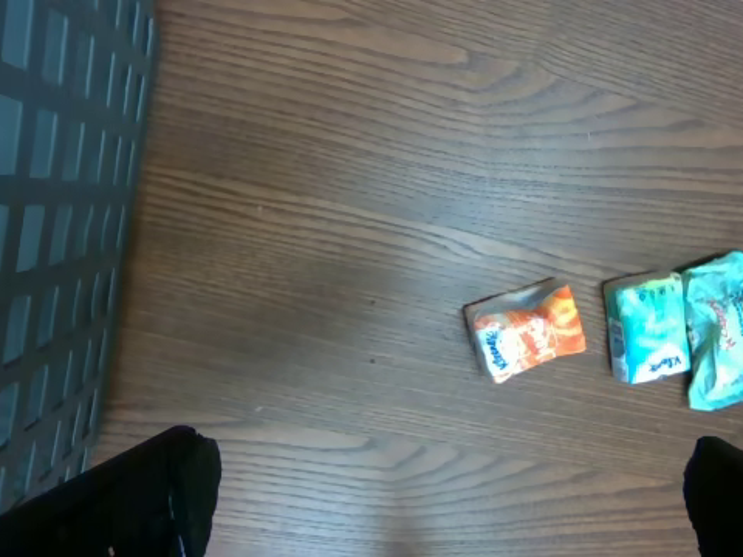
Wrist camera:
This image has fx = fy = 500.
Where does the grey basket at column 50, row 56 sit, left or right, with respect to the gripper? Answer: Left
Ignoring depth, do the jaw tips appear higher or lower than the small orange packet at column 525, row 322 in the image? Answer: Lower
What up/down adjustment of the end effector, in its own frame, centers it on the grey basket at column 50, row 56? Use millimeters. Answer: 65mm up
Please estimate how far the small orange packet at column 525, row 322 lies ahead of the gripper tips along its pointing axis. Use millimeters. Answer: 222mm
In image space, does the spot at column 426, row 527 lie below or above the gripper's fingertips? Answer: Below
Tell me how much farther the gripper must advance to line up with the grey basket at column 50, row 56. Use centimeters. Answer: 13.2cm
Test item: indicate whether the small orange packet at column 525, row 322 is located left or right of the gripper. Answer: Right
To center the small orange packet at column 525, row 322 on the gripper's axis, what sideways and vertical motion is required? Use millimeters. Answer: 53mm right / 104mm down
